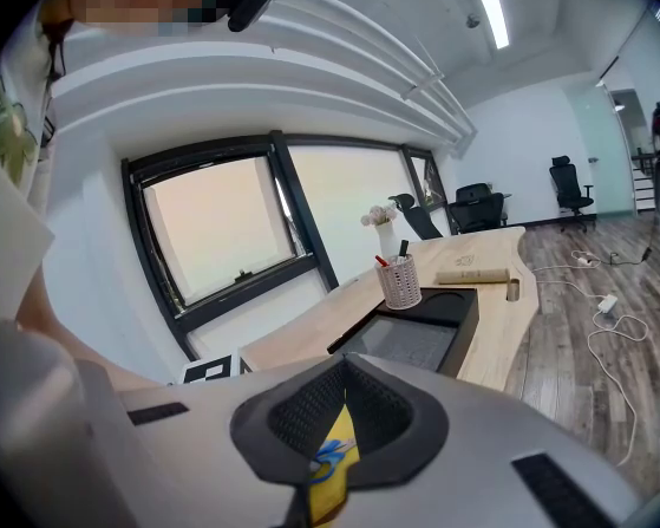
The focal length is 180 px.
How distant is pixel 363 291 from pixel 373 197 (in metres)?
1.199

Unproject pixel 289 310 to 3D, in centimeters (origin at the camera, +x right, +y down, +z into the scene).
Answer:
(-26.5, 30.1, 114.3)

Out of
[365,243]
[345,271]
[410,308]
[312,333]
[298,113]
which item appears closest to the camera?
[410,308]

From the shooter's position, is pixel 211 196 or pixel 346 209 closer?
pixel 211 196

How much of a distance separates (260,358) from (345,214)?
3.964ft

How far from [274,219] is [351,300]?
2.766ft

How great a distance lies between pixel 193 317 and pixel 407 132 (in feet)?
8.127

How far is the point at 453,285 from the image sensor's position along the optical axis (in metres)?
0.471

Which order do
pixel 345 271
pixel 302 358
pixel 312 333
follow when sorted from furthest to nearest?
pixel 345 271 → pixel 312 333 → pixel 302 358

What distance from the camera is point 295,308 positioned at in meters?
1.166

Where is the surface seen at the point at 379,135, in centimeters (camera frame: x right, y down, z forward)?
(48.3, -132.0, 155.0)

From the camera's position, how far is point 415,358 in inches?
9.25

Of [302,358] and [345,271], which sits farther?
[345,271]

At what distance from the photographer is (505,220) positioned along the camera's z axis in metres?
1.362

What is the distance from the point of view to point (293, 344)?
53.3 cm

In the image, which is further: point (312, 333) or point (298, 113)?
point (298, 113)

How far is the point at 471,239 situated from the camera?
79.7 cm

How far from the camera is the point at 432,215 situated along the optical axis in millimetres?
2363

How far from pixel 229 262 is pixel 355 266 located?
3.061 ft

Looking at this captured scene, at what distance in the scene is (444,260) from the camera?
0.685 meters

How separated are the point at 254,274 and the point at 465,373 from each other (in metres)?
1.165

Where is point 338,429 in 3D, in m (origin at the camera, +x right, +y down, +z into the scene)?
(0.008, 0.257, 0.218)

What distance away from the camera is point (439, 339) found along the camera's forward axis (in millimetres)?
244
